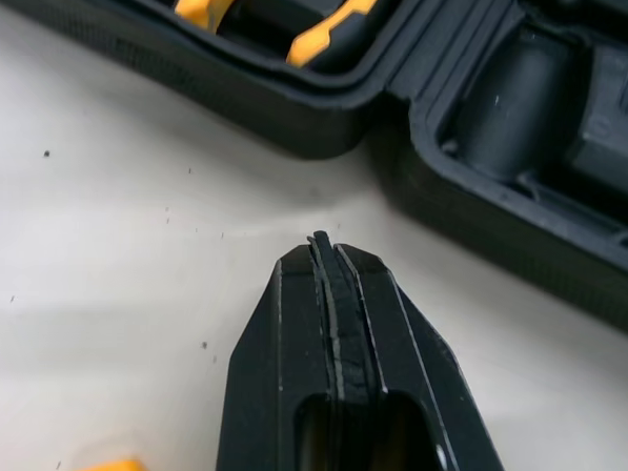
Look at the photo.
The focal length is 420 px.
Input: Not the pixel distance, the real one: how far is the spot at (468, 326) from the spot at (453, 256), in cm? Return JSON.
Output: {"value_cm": 2.0}
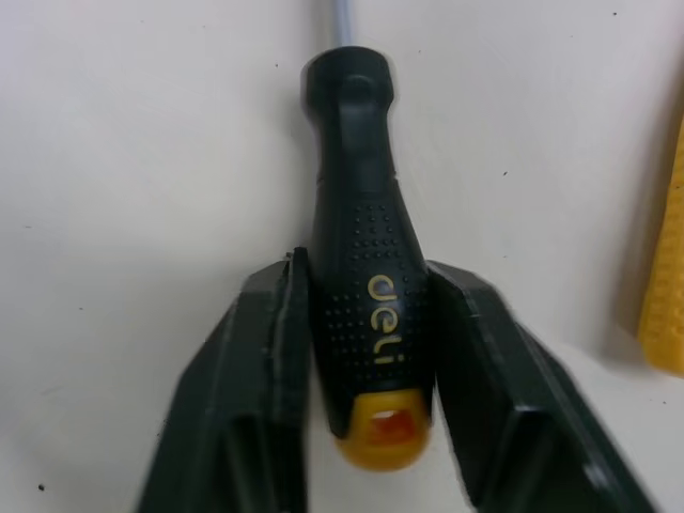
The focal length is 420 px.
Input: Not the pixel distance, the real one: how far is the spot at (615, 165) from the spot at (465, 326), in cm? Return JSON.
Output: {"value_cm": 8.0}
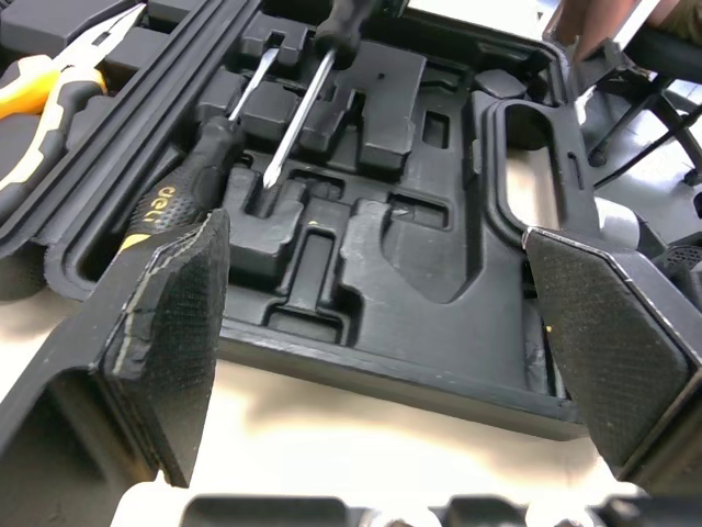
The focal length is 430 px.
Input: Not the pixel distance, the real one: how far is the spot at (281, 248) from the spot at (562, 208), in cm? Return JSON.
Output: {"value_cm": 12.5}
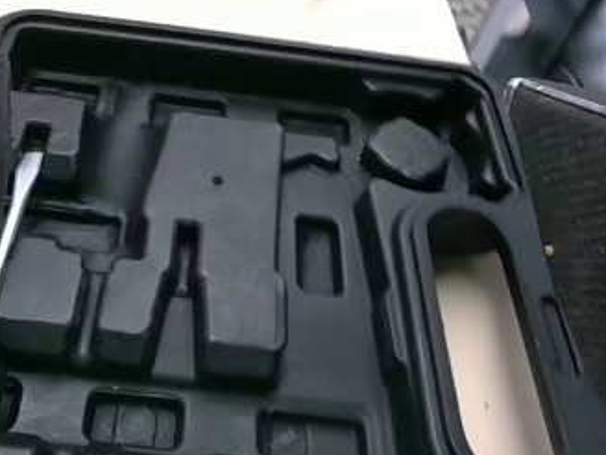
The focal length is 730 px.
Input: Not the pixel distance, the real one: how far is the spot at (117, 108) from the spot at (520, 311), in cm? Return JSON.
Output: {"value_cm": 15.0}
